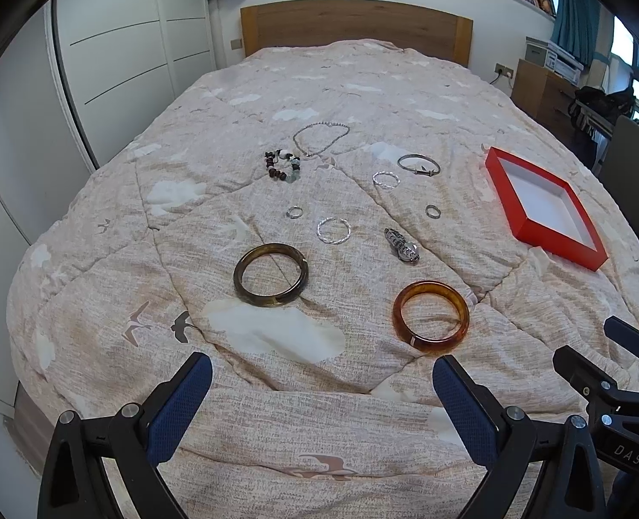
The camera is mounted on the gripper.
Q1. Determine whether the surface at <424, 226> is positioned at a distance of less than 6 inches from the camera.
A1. No

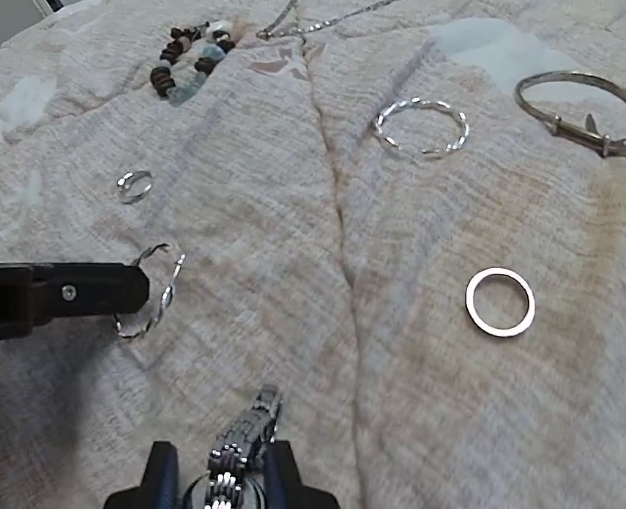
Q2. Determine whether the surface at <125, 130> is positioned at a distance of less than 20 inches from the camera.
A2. Yes

